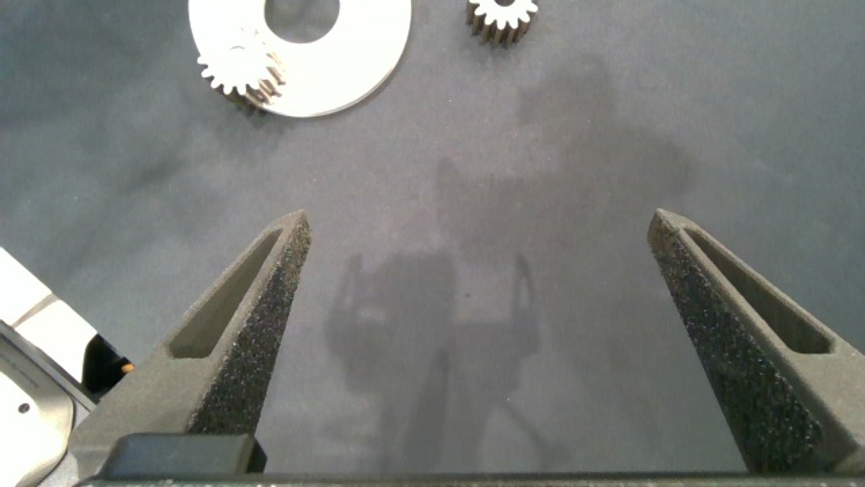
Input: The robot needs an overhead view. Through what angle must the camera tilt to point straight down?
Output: 1°
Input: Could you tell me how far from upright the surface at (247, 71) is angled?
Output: 84°
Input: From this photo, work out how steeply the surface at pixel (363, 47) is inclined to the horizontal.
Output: 3°
